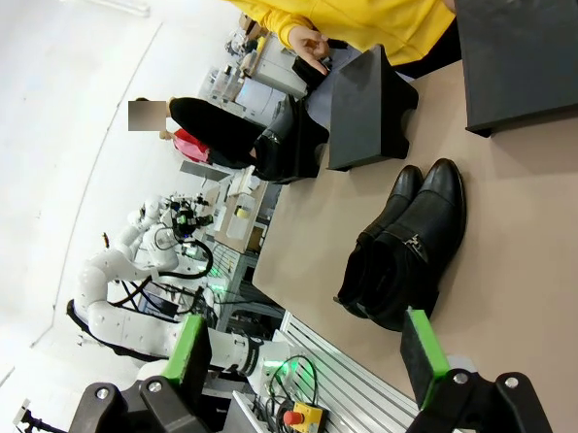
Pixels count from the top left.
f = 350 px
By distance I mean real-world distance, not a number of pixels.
How far is the spot at (561, 296) to the spot at (328, 3)?
=> about 2.6 ft
Depth reading at the spot at (204, 83)?
=> about 16.0 ft
what's the real distance the spot at (307, 119) to the spot at (204, 83)
=> about 14.4 ft
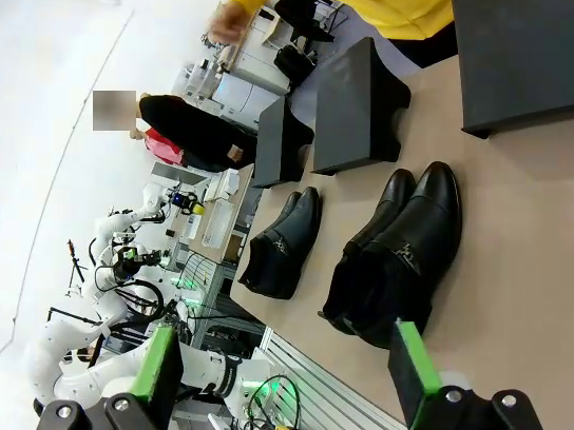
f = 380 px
How far is the spot at (33, 264) to the spot at (206, 258)?
=> about 11.3 ft
Depth reading at the spot at (305, 209)?
=> about 2.8 ft
what's the real distance the spot at (244, 211) to the spot at (305, 209)
=> about 4.1 ft
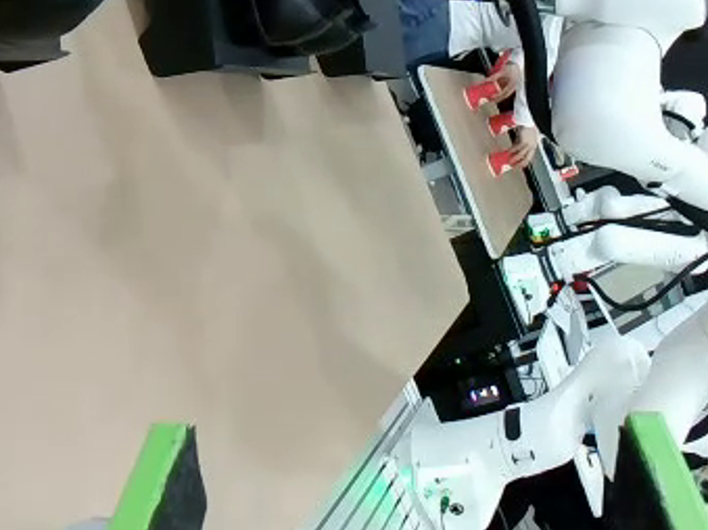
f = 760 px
How far is the spot at (669, 30) to the spot at (132, 197)?
=> about 1.5 ft
Depth reading at the spot at (541, 514)?
=> about 8.3 ft
what's the real distance the spot at (339, 497) to the spot at (600, 412)
=> about 1.3 ft
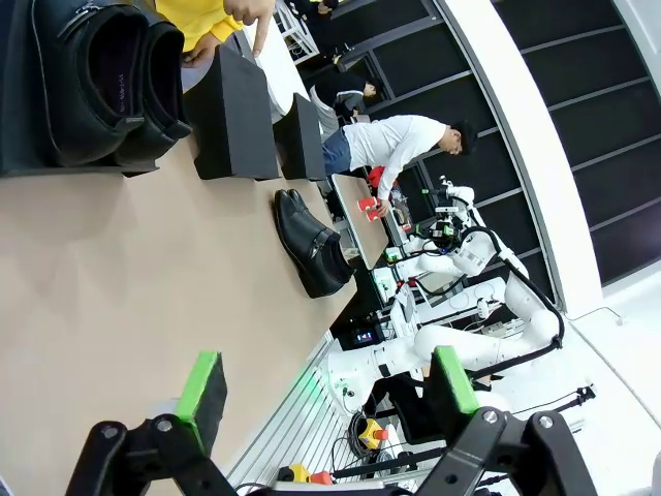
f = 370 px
How far is the spot at (151, 111) to the spot at (607, 91)?
=> about 16.6 ft
Depth reading at the spot at (607, 91)?
=> about 11.1 ft
what's the real distance the spot at (372, 75) to the spot at (510, 136)
=> about 6.2 ft
